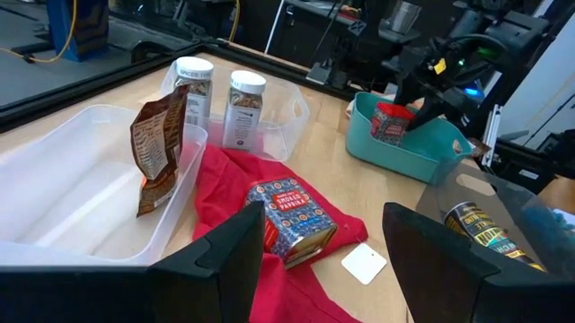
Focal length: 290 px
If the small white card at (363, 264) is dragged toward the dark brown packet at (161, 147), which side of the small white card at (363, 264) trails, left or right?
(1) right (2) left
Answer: (1) right
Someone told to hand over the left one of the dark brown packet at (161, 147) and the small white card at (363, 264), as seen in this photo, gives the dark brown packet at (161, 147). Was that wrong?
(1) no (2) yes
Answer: (1) no
